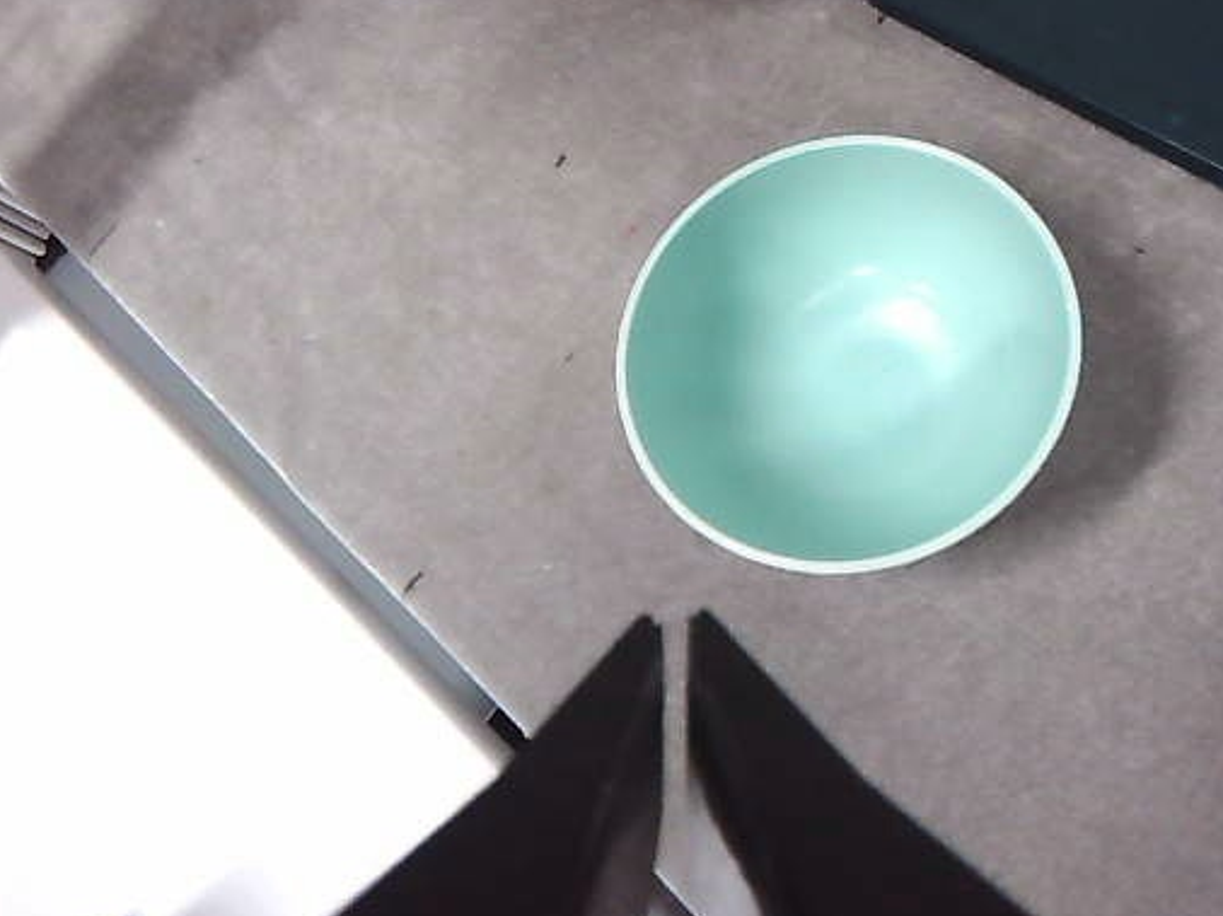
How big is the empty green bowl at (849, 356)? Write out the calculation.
Actual size ≈ 12.3 cm
Opposite edges: (617, 355), (1081, 355)
Apparent size = 1081 − 617 = 464 px
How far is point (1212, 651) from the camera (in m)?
0.28
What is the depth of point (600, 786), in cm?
8.4
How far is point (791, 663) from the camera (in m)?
0.32
